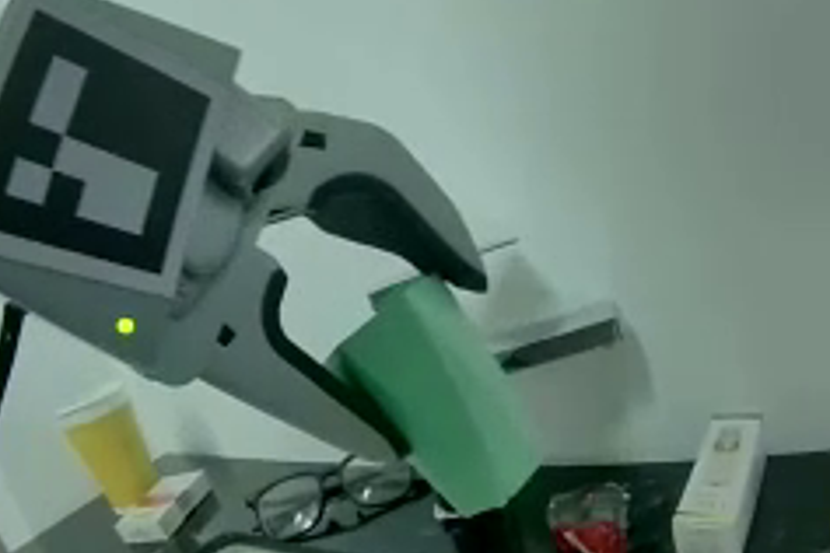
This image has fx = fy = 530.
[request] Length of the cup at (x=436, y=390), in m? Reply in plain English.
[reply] Taking its longest dimension, the cup at (x=436, y=390) measures about 0.097m.
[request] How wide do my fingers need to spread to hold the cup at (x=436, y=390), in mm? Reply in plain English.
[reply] The true width of the cup at (x=436, y=390) is 52mm.
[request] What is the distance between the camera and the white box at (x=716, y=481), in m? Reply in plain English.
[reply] In this image, the depth of the white box at (x=716, y=481) is roughly 0.257m.
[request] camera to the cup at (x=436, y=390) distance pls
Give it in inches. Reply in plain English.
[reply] The camera sees the cup at (x=436, y=390) at a depth of 8.2in.
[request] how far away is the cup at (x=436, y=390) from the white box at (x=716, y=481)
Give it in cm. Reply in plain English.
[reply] A straight line from the white box at (x=716, y=481) to the cup at (x=436, y=390) would be 17.0cm long.
